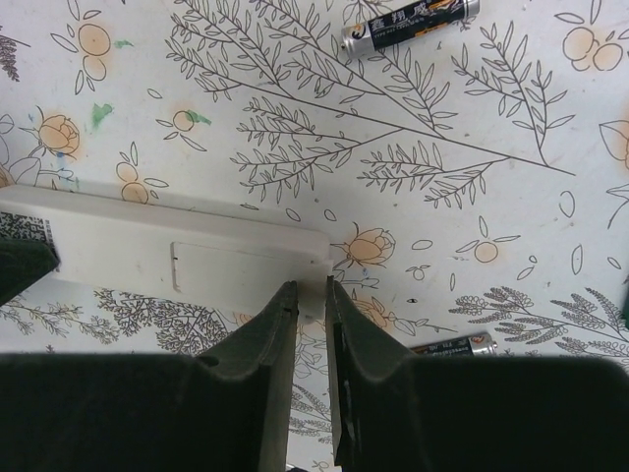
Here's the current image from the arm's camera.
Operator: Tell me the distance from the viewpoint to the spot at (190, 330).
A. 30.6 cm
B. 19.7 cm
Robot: B
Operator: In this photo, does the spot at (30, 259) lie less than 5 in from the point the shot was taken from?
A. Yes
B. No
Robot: B
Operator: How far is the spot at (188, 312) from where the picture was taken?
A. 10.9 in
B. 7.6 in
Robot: B
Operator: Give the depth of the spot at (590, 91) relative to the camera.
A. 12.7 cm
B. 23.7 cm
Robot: A
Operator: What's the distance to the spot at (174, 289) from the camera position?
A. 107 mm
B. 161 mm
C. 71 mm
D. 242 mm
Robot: B
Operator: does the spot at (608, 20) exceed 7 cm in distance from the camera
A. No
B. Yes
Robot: B
